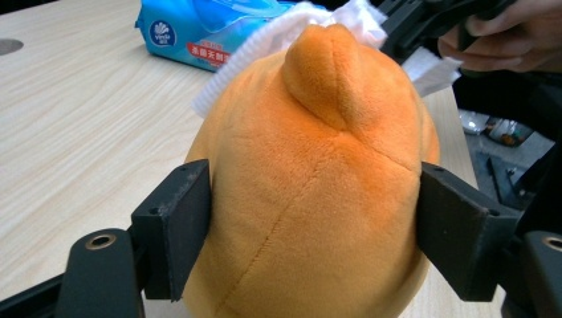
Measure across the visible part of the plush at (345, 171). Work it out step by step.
Actual size: about 6.2 cm
Opposite edges: (211, 169), (419, 173)
Size in pixels = sqrt((419 - 211)^2 + (173 - 169)^2) = 208 px
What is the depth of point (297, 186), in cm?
7.6
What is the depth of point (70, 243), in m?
0.17
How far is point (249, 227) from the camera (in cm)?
7.8
